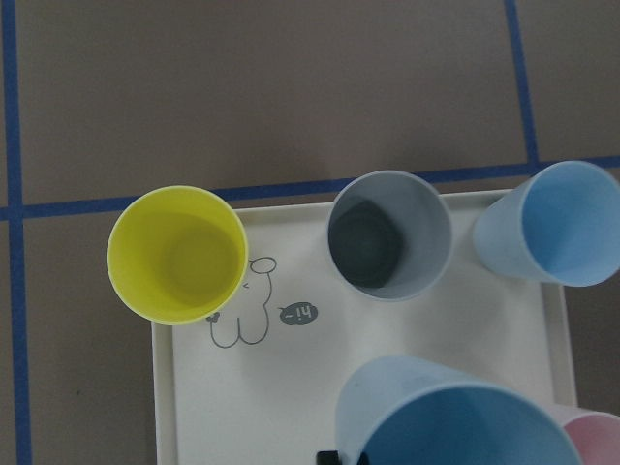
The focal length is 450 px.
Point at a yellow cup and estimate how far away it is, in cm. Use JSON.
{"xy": [177, 244], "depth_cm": 32.5}
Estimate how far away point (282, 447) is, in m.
0.322
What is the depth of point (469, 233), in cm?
35.1
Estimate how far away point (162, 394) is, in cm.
31.3
